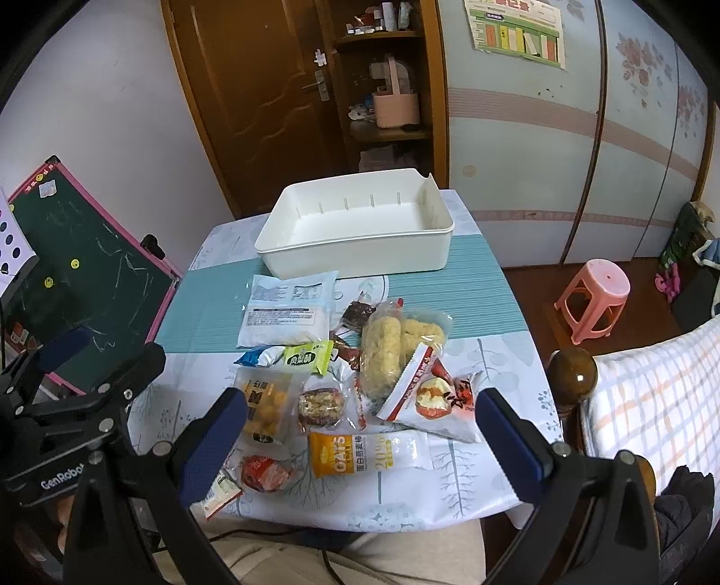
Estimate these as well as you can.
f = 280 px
The camera sees the white bin at (355,225) at a depth of 55.9 centimeters.
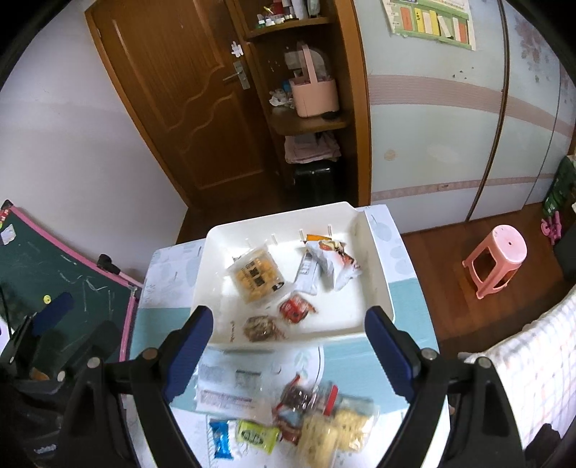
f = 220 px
The camera sees the brown snack at (261,328) at a depth of 35.5 centimeters.
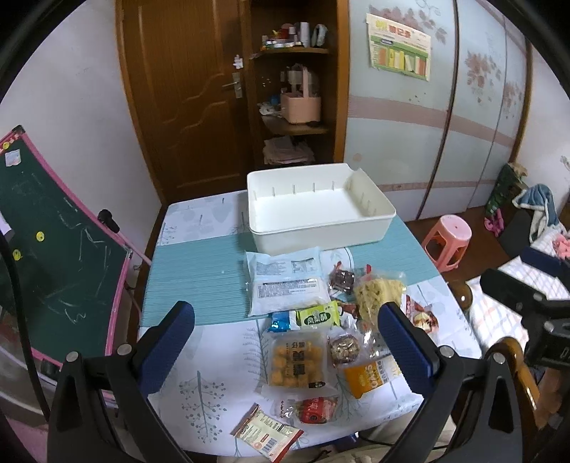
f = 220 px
The camera sees the green packet at (317,317) at a depth of 34.7 centimeters.
